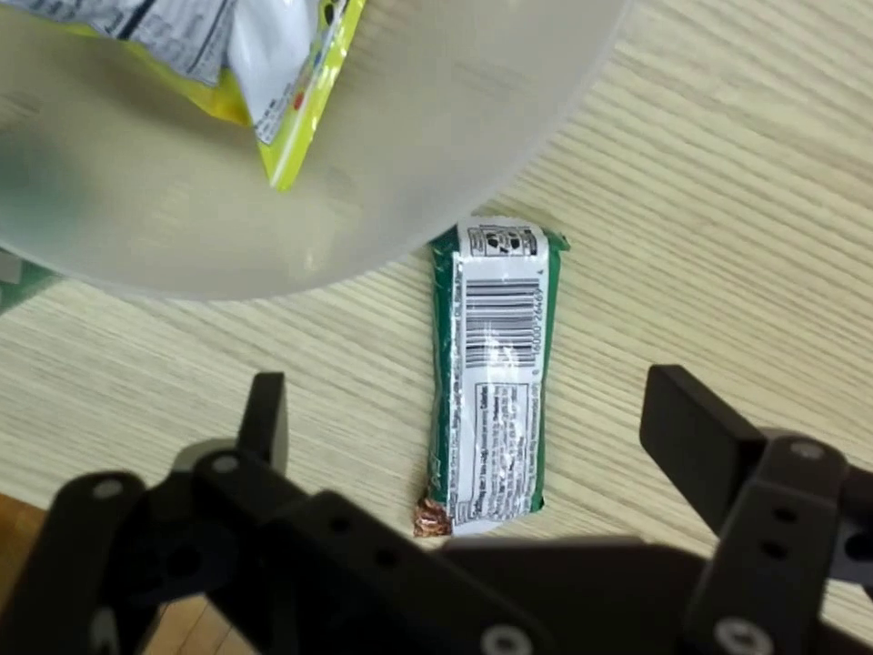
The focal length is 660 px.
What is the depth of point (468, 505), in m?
0.251
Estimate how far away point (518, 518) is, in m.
0.278
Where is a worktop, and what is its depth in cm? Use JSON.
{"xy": [736, 227], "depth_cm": 24.5}
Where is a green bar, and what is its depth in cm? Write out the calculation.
Position in the image: (500, 381)
Endpoints: (435, 375), (546, 380)
Apparent span = √((546 − 435)² + (380 − 375)²) = 111 px
Physical span ≈ 3.9 cm
Depth = focal length × physical span / apparent span = 660 × 3.9 / 111 = 23.2 cm
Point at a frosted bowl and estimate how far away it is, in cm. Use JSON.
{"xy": [190, 218], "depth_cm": 19.2}
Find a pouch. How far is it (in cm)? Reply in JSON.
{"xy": [266, 49], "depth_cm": 18.3}
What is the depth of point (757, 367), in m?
0.260
